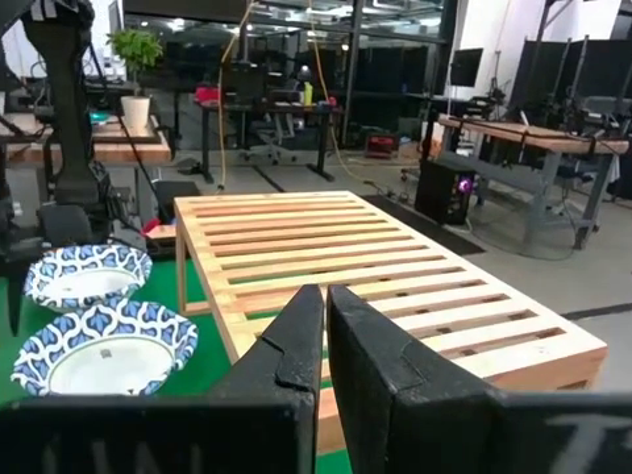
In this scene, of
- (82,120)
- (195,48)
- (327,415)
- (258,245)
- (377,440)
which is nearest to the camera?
(377,440)

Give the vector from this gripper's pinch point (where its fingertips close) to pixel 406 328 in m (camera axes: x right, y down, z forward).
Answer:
(0.057, 0.042, 0.180)

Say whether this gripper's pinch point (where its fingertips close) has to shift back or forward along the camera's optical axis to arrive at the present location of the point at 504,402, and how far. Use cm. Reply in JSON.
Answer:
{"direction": "back", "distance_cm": 7.1}

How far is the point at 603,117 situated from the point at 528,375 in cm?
231.5

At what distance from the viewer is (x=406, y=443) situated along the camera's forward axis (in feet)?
0.192

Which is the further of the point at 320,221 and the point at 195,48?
the point at 195,48

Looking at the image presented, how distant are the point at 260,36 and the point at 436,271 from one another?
349.2 cm

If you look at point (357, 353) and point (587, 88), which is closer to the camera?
point (357, 353)

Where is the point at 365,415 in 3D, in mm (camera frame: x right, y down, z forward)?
(9, 31, 75)

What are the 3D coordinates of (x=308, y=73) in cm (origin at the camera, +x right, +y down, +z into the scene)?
(-6.7, -140.8, 367.6)

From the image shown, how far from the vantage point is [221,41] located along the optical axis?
10.092 ft

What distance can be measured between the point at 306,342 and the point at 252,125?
3.704 meters

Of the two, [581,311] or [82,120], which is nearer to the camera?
[82,120]

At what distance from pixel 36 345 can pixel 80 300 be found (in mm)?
81

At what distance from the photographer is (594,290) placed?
96.67 inches

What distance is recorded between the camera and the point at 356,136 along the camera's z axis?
4184mm

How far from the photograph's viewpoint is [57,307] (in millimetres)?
475

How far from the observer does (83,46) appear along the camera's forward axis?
0.537 meters

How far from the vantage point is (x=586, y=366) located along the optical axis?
29.4cm

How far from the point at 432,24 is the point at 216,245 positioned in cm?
423.1

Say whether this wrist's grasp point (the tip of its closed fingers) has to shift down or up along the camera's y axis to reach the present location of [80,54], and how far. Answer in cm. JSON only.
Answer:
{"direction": "up", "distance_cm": 25.9}

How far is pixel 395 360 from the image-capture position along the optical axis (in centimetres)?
6.9

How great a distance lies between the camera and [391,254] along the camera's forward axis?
406 mm

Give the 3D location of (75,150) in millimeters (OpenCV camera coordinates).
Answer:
(-344, -124, 589)

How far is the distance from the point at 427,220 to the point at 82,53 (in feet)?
9.486

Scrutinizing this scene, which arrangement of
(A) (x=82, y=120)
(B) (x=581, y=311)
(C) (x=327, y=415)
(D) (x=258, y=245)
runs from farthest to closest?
(B) (x=581, y=311) → (A) (x=82, y=120) → (D) (x=258, y=245) → (C) (x=327, y=415)

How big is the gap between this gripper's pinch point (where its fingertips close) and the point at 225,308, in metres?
0.199
